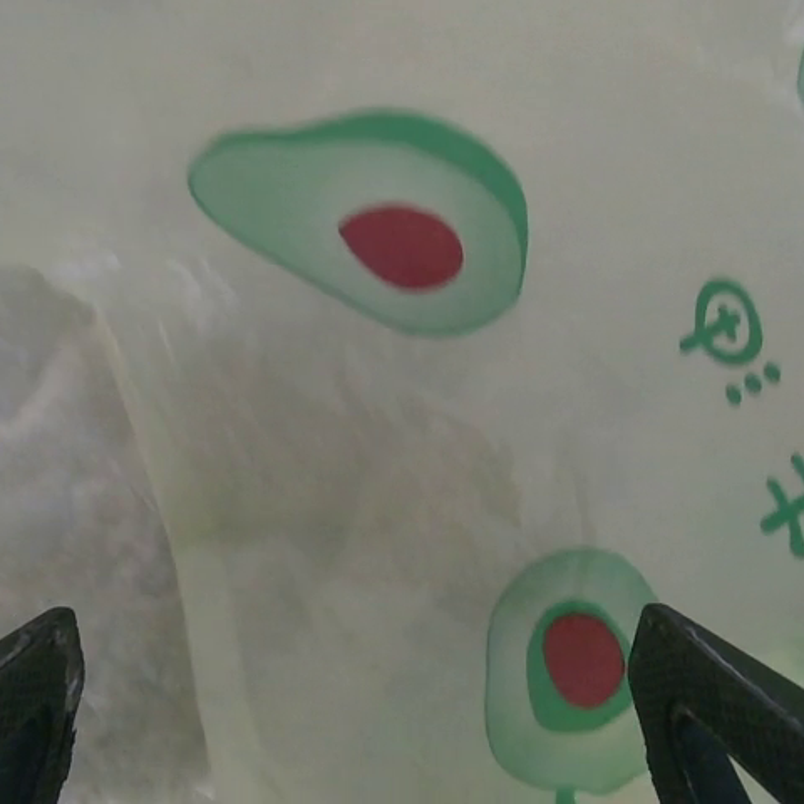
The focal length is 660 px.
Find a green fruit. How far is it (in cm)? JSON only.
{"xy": [392, 210], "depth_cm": 11.3}
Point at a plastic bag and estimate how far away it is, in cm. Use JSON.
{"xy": [478, 293], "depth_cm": 11.9}
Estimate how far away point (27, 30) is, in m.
0.129
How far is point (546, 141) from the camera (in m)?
0.137
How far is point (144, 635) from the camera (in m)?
0.115
